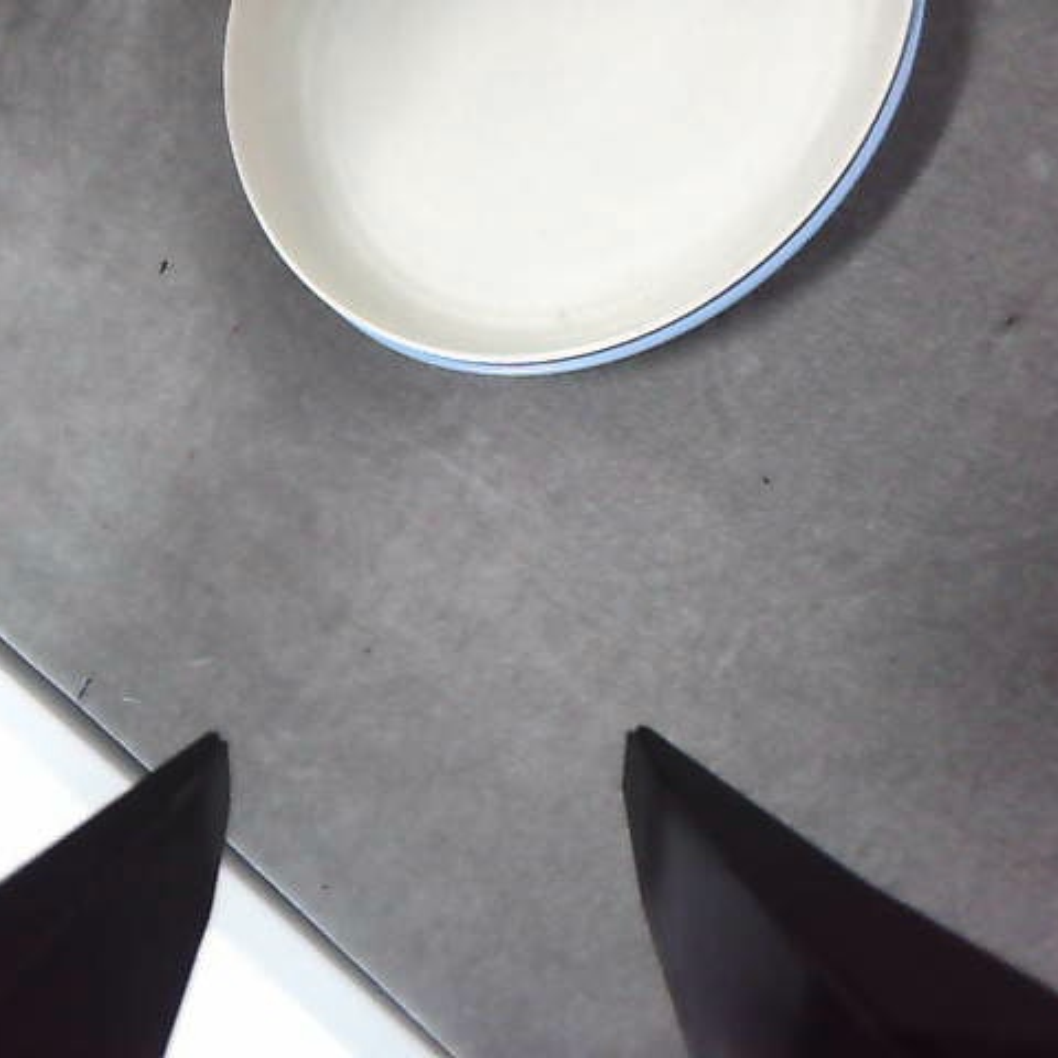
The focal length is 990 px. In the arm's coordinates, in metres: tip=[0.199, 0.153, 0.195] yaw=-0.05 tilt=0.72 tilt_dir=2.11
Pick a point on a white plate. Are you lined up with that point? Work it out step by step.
White plate: at (541, 186)
Where the gripper would land if lowered straight down: (695, 752)
Offset right in the picture: about -0.037 m
Offset up in the picture: about 0.172 m
Picture right, in the arm's axes = (cos(yaw), sin(yaw)) = (cos(-0.05), sin(-0.05)) = (0.999, -0.050)
Picture up, in the arm's axes = (-sin(yaw), cos(yaw)) = (0.050, 0.999)
Move = offset right * picture right + offset up * picture up = -0.037 * (0.999, -0.050) + 0.172 * (0.050, 0.999) = (-0.028, 0.174) m
Target = tip + move = (0.199, 0.153) + (-0.028, 0.174) = (0.171, 0.327) m
Length of the move = sqrt((-0.028)^2 + 0.174^2) = 0.176 m
Lined up (within 0.02 m)? 0.176 >= 0.02, so no
